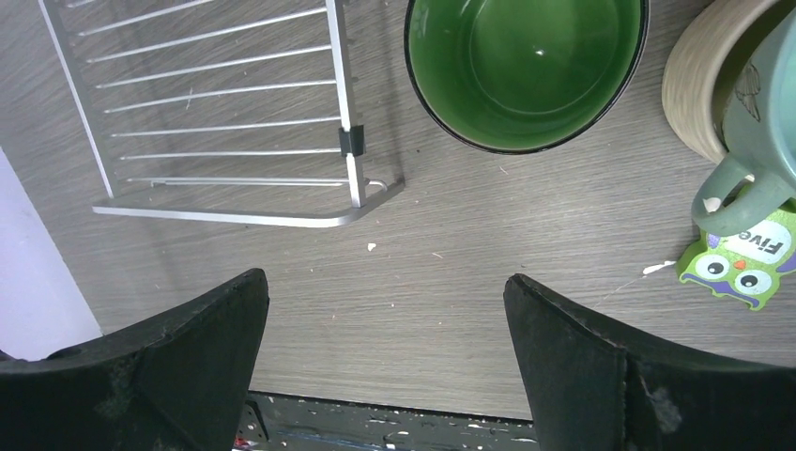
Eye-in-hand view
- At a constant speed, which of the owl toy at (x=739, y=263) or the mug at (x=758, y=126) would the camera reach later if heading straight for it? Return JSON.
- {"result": "the owl toy"}
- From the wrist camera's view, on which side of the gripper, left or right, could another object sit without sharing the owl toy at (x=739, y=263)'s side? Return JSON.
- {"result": "left"}
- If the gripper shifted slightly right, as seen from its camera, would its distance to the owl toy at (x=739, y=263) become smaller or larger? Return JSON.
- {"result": "smaller"}
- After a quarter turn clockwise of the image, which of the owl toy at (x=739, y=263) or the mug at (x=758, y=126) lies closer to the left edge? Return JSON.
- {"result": "the owl toy"}
